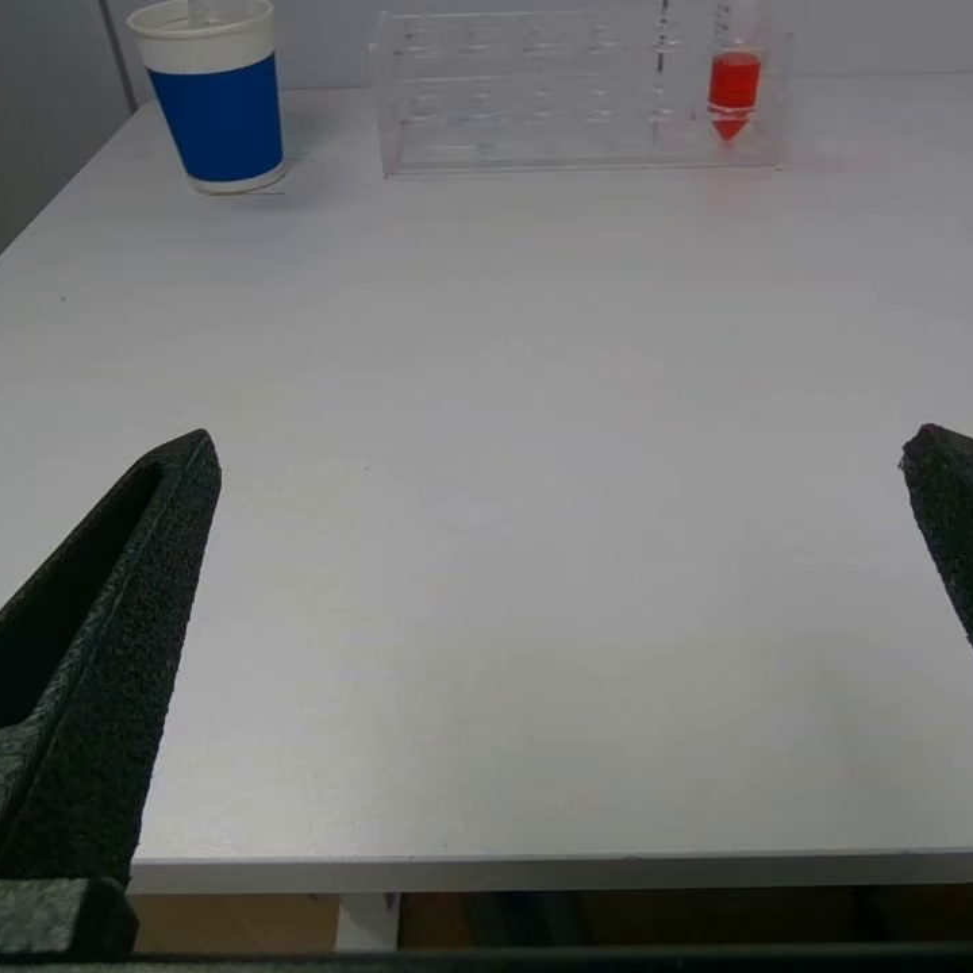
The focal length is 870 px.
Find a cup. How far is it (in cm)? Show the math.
Location: (208, 56)
Opposite edges: (159, 100), (278, 90)
Span in pixels = √((278 − 159)² + (100 − 90)²) = 119 px
Real span ≈ 6.7 cm
Distance from the camera = focal length × real span / span in pixels = 870 × 6.7 / 119 = 49.0 cm
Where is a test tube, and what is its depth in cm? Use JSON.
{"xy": [737, 58], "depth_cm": 49.6}
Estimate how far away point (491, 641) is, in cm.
26.8
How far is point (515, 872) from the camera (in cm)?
22.1
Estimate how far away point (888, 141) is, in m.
0.558
